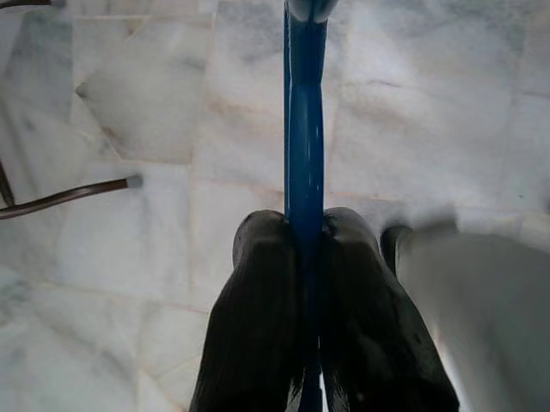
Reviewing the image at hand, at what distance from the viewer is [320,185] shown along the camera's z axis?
8.8cm

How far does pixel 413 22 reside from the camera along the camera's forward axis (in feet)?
1.926

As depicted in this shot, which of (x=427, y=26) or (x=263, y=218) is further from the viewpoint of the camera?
(x=427, y=26)

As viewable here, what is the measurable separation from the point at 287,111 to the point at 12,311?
3.410 feet

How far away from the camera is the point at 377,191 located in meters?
0.608

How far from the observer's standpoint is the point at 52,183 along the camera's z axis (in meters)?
0.814

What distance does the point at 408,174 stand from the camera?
1.956 ft

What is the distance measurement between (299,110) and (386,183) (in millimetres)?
547

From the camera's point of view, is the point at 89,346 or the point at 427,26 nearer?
the point at 427,26

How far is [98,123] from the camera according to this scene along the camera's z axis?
30.38 inches

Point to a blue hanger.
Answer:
(304,128)

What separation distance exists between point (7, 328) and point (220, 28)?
869 millimetres

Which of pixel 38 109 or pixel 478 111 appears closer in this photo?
pixel 478 111

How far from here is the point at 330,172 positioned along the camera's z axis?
621 mm

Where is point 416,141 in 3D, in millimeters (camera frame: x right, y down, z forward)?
(232, -105, 590)

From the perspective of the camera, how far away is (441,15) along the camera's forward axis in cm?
57.8

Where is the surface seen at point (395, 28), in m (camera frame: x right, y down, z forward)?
(0.198, -0.299, 0.593)

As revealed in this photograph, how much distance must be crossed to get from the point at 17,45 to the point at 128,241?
1.865 feet
